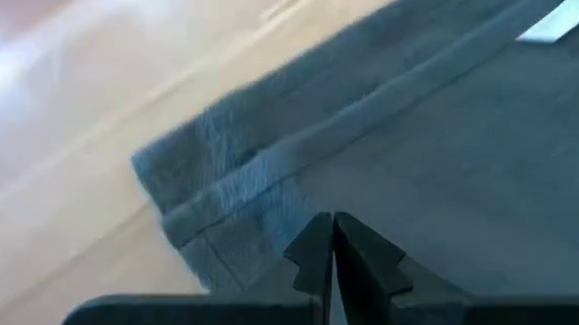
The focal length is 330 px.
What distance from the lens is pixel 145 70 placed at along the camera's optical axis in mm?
165

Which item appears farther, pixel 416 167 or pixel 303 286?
pixel 416 167

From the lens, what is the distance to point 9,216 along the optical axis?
159 mm

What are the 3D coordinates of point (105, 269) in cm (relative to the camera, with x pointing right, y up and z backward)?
(-8.5, -5.0, -15.4)

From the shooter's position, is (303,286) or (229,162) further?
(229,162)

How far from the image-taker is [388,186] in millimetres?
155

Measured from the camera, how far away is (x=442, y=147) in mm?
156

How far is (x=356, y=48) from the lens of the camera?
0.165m

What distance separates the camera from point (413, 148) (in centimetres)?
15.7

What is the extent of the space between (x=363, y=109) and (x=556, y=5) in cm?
11.4

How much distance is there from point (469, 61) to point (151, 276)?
0.613ft

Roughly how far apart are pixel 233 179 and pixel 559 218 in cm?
15.6

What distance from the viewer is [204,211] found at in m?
0.155

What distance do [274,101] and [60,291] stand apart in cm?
13.4

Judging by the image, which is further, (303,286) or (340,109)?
(340,109)

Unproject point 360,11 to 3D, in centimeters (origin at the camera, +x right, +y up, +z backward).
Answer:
(3.6, 7.7, -16.6)

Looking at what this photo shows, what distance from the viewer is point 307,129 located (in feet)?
0.526

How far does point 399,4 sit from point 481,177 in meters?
0.096

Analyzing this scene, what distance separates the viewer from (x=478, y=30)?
163 millimetres

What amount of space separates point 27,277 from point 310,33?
178 mm

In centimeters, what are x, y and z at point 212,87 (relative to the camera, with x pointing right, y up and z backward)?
(-3.8, 3.7, -16.4)
